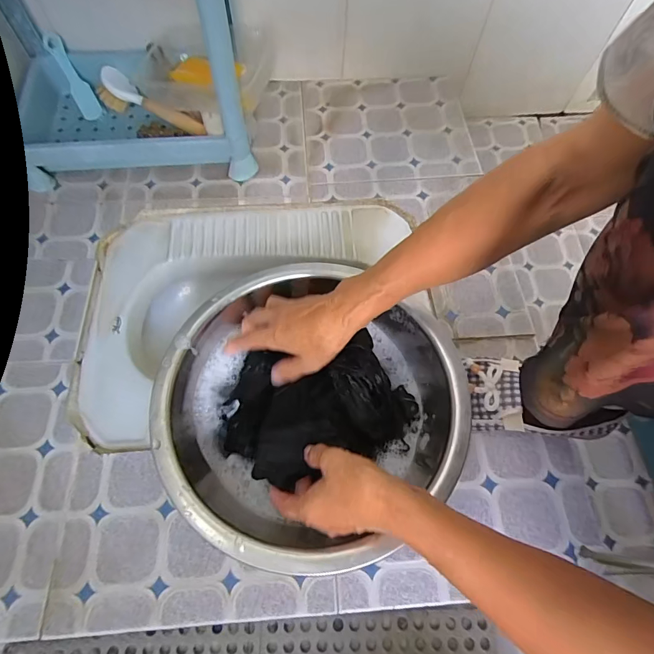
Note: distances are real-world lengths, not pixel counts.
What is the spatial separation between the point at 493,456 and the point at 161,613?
1.327 ft

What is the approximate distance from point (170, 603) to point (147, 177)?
62.2cm

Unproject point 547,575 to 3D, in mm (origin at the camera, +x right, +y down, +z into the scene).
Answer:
(145, 164, 261)

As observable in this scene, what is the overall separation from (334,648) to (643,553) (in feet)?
1.436

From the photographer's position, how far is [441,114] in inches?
29.67

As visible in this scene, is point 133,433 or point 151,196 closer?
point 133,433

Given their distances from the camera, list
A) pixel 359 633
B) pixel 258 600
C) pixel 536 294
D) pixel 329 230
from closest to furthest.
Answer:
1. pixel 258 600
2. pixel 359 633
3. pixel 329 230
4. pixel 536 294

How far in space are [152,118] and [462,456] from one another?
763 mm

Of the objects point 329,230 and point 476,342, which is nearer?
point 476,342

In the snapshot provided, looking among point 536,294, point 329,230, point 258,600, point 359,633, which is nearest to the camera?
point 258,600

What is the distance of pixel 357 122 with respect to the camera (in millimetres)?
744

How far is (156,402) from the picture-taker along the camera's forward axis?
0.416 m

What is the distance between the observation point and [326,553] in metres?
0.355

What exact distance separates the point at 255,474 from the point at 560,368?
0.313 meters

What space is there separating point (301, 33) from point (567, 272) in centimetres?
74.6

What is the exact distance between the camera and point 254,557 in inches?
13.84

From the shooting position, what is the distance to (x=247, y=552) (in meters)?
0.356

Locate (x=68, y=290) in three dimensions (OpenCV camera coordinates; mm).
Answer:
(-380, -53, 582)

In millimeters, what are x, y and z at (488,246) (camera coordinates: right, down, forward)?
(141, -71, 348)

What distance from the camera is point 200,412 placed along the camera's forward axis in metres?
0.465

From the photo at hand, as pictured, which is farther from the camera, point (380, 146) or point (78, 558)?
point (380, 146)

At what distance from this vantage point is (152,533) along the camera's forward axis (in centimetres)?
44.6

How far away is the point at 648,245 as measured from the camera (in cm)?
16.0
